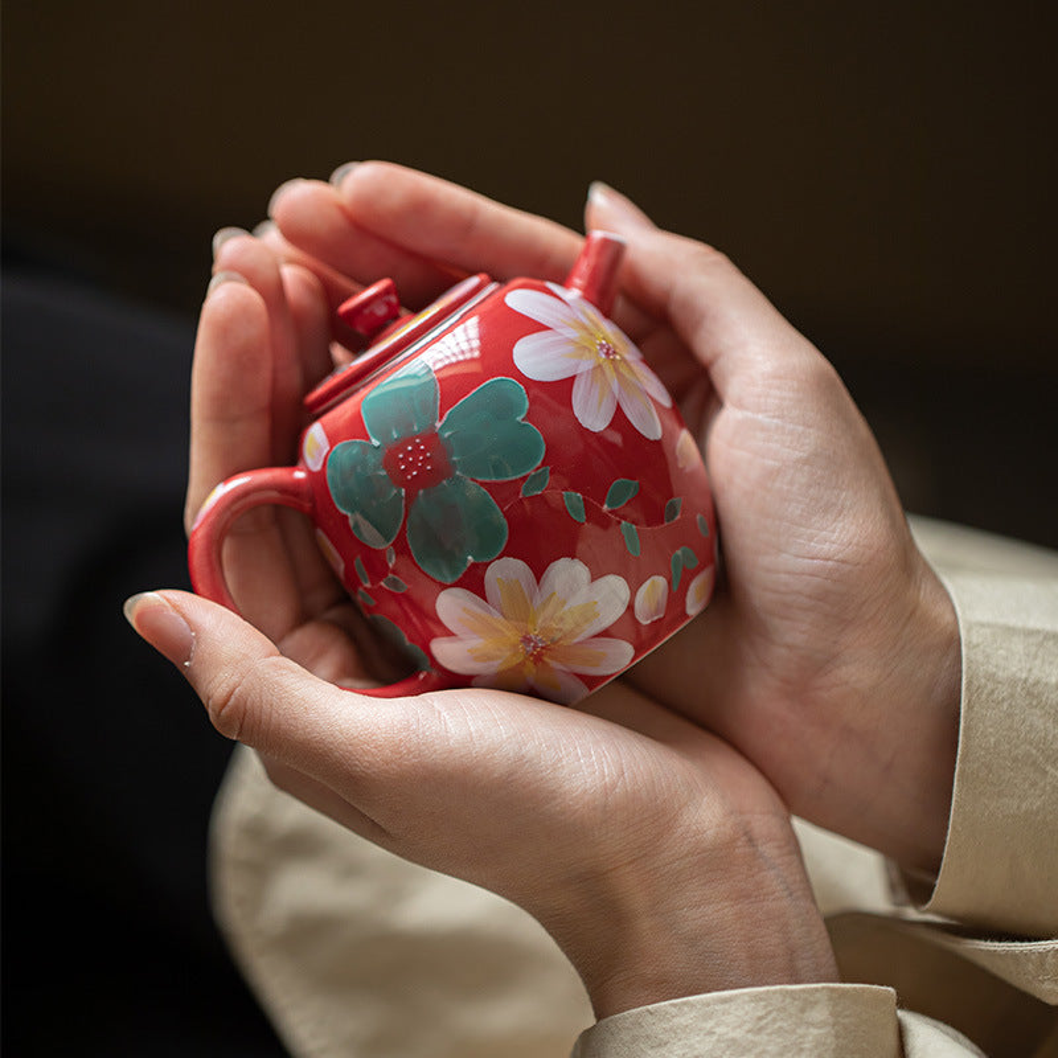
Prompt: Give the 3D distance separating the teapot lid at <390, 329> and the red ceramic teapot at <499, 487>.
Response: About 5 cm.

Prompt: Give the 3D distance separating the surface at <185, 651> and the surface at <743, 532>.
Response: About 11 cm.

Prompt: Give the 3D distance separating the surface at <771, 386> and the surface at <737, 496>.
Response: About 2 cm.

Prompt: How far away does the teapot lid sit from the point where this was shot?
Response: About 31 cm.

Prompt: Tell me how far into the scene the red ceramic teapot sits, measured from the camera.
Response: About 28 cm.

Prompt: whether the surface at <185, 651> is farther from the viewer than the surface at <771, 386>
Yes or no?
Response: No.

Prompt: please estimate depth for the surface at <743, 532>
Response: About 32 cm.

